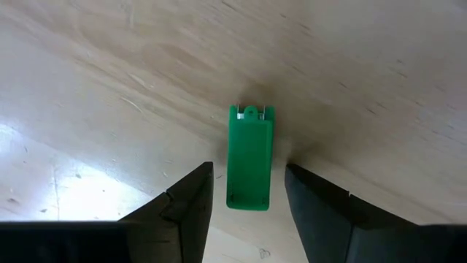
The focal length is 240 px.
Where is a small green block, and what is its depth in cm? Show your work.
Position in the image: (250, 123)
Opposite edges: (247, 209), (252, 106)
Span in pixels = sqrt((252 - 247)^2 + (209 - 106)^2) = 103 px
Actual span: about 3.7 cm
Depth = focal length * actual span / span in pixels = 240 * 3.7 / 103 = 8.6 cm
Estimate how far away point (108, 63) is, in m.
0.099
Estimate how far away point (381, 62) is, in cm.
8.6
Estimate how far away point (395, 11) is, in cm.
7.9
